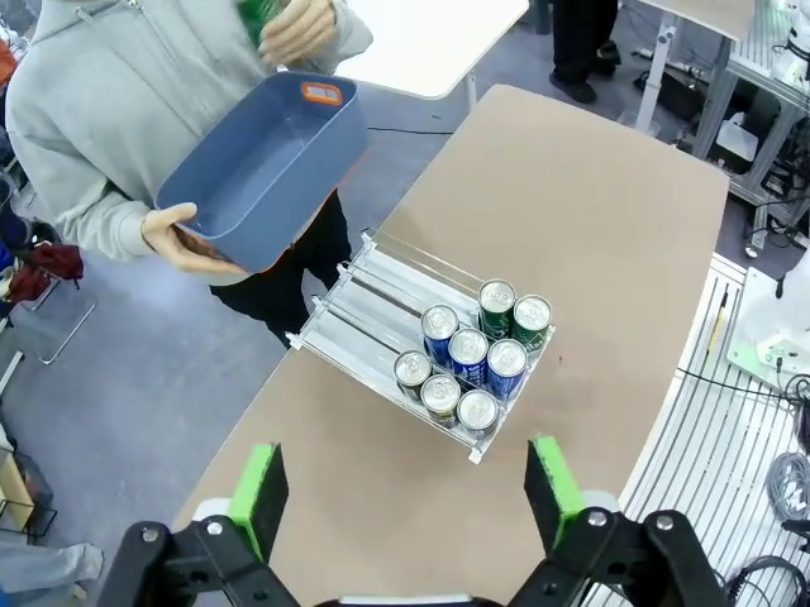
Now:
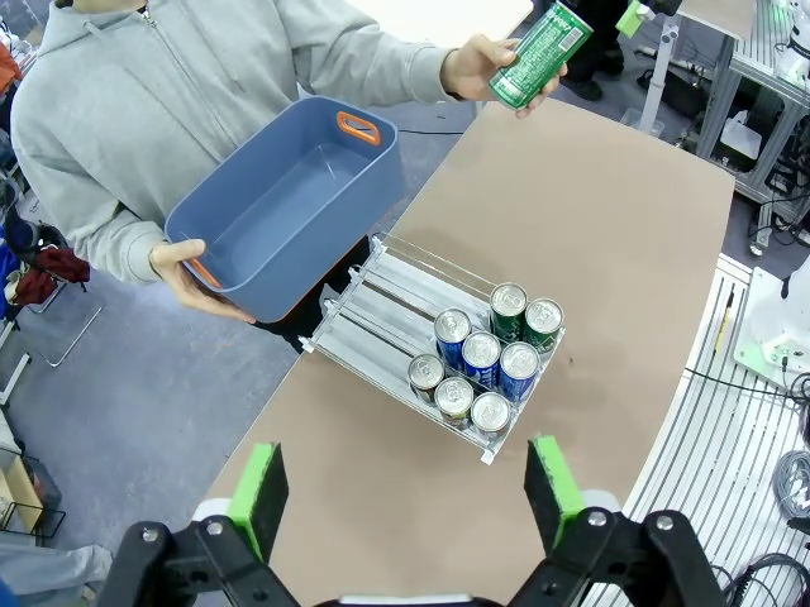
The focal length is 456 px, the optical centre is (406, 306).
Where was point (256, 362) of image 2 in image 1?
[248, 362]
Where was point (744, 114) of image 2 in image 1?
[741, 116]
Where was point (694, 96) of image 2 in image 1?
[690, 98]
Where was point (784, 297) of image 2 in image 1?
[778, 298]
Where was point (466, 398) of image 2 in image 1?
[452, 396]
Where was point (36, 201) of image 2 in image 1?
[31, 198]
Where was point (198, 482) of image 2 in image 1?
[188, 481]
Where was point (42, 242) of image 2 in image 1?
[36, 238]
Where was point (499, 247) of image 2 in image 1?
[489, 244]
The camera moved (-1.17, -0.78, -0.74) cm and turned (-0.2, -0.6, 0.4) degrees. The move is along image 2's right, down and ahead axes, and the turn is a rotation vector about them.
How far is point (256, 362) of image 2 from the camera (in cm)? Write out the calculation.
Same point in image 1: (248, 362)
Lens distortion: small
Corrected for the turn = (248, 362) rotated by (0.2, 0.6, -0.4) degrees = (254, 361)
Disparity in x = 254 - 256 = -2 px, too small to triangulate
Estimated depth ≈ 179.4 cm
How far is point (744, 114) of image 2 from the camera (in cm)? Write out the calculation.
Same point in image 1: (741, 116)
Lens distortion: too large to triangulate
Estimated depth ≈ 152.3 cm
